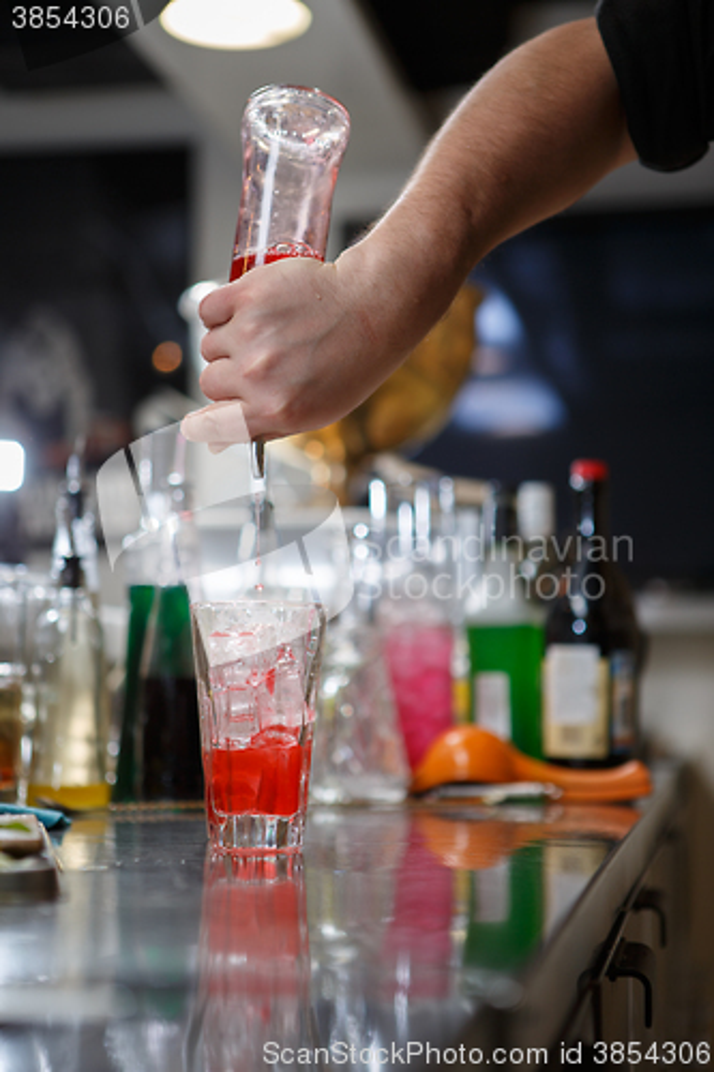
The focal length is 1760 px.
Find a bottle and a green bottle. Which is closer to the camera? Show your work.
Bottle: pixel (159, 635), depth ≈ 134.0 cm
Green bottle: pixel (504, 635), depth ≈ 163.7 cm
Depths: 134.0 < 163.7
Closer to the camera: bottle
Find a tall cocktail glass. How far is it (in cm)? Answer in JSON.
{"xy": [256, 719], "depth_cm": 108.3}
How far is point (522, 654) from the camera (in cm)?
164.0
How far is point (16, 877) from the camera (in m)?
0.980
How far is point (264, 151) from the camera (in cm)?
115.4
